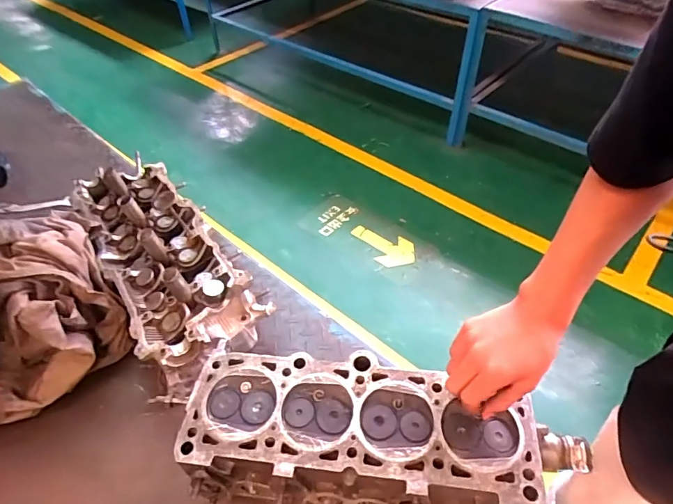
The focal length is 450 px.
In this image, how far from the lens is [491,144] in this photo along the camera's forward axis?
225.1cm

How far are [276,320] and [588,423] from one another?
1.06m

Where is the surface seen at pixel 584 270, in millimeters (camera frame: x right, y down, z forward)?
(244, 18, 440)

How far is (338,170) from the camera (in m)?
2.19

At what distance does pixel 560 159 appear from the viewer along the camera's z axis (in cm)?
202.9

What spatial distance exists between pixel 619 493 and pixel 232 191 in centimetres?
182.1

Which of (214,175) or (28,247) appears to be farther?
(214,175)

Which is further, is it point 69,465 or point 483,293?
point 483,293

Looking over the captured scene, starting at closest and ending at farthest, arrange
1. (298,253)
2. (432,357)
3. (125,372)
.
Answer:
(125,372)
(432,357)
(298,253)

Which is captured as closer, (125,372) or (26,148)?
(125,372)

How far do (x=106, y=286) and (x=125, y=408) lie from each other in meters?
0.20

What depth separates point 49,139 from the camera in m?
1.15

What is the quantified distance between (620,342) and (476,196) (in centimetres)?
82.8

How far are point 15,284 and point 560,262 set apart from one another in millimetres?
703

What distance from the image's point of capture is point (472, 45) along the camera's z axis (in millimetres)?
1878

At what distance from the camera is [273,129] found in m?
2.37

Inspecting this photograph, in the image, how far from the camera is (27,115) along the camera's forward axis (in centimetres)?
117.8

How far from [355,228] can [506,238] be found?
24.80 inches

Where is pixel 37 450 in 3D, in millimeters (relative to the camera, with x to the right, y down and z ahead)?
(-423, 281, 634)

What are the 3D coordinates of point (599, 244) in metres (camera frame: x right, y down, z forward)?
(0.256, -0.007, 0.435)

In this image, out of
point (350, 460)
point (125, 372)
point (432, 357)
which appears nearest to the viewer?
point (350, 460)

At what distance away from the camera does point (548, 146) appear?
82.22 inches

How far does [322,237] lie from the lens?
192.7 cm
